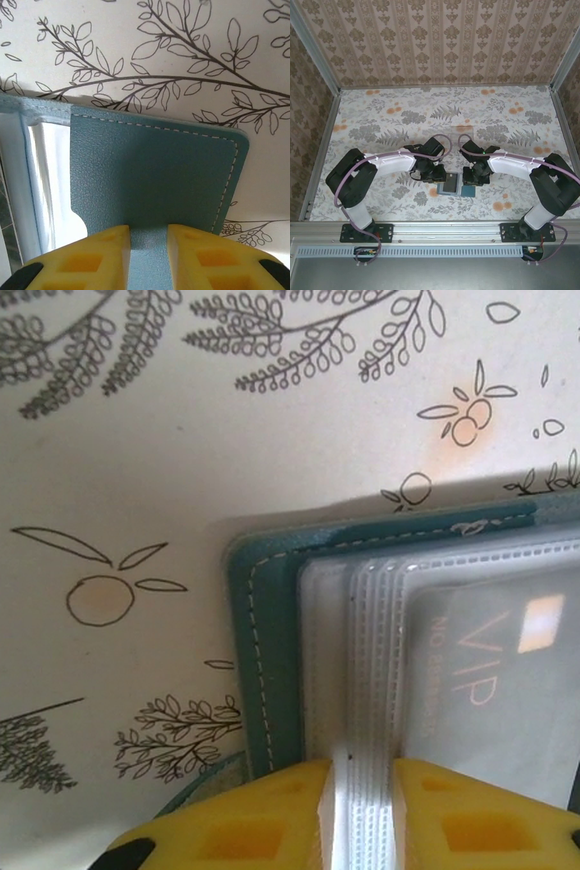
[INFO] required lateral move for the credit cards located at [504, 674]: Right
